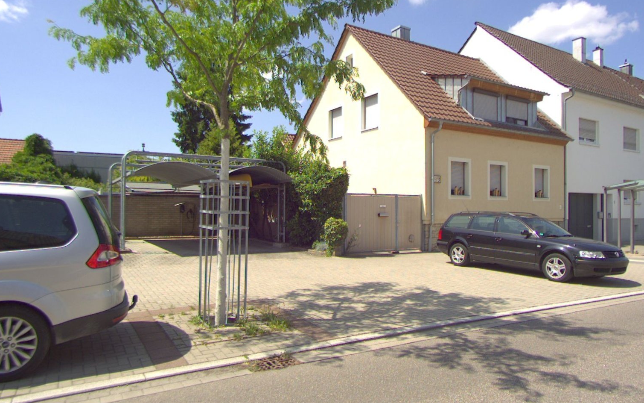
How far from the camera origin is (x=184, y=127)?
143 ft

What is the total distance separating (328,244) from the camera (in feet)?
43.2

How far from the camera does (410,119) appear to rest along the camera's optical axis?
1650 cm

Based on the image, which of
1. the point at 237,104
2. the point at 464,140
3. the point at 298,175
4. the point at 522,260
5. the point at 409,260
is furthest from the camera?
the point at 464,140

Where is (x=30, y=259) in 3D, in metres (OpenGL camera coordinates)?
(-2.59, -0.50, -3.63)

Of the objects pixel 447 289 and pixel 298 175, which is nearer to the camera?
pixel 447 289

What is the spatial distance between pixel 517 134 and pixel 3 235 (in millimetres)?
19323

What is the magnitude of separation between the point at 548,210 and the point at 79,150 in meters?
42.6

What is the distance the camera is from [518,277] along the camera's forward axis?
969 cm

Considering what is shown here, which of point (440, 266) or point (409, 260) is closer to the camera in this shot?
point (440, 266)

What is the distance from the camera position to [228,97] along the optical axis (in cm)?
559

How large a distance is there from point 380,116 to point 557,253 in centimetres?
996

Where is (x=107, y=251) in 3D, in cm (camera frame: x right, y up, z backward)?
(-219, -49, -422)

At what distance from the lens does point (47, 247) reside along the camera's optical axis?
3860mm

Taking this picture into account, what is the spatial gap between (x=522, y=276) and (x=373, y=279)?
362cm

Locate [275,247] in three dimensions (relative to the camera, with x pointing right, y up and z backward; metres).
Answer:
(-1.66, -1.58, -14.98)

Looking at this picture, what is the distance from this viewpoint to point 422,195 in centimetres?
1603

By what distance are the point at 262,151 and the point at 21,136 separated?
30921mm

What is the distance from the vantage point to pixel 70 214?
3940 mm

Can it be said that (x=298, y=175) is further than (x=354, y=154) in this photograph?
No

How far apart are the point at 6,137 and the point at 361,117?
1361 inches

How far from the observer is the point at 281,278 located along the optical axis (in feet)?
28.5

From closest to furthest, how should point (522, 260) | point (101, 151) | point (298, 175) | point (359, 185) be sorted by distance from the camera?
point (522, 260)
point (298, 175)
point (359, 185)
point (101, 151)
